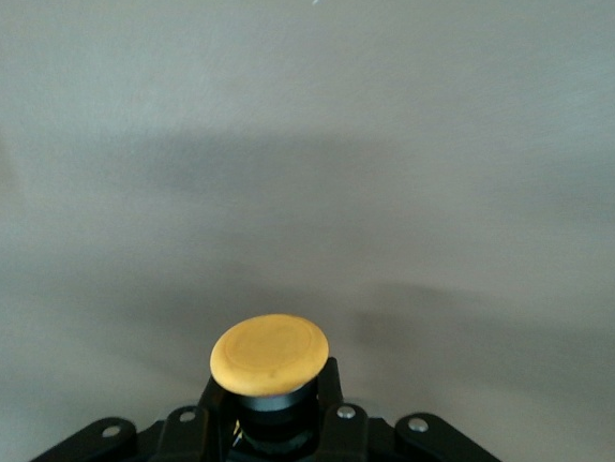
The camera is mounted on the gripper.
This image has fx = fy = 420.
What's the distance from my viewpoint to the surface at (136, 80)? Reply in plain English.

The surface at (136, 80) lies at roughly 22.5 cm from the camera.

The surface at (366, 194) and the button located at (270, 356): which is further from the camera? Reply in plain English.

Of the surface at (366, 194) and the button located at (270, 356), the camera is farther from the surface at (366, 194).

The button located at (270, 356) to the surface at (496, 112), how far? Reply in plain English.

Going straight from the button located at (270, 356) to the surface at (496, 112) covers 14.3 cm.

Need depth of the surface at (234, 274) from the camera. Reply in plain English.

The depth of the surface at (234, 274) is 23.7 cm.

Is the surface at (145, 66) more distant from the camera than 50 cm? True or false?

false

